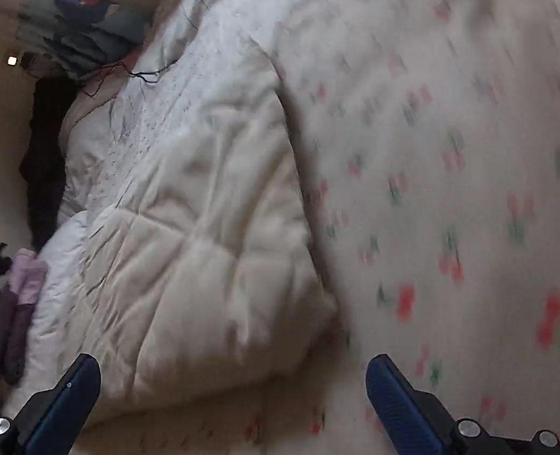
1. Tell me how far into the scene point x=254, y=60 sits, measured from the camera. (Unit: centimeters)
29.9 cm, roughly.
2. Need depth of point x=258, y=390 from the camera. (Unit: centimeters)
17.2 cm, roughly.
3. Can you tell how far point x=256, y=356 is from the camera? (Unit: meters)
0.155 m or so.
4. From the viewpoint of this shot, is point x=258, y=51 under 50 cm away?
Yes
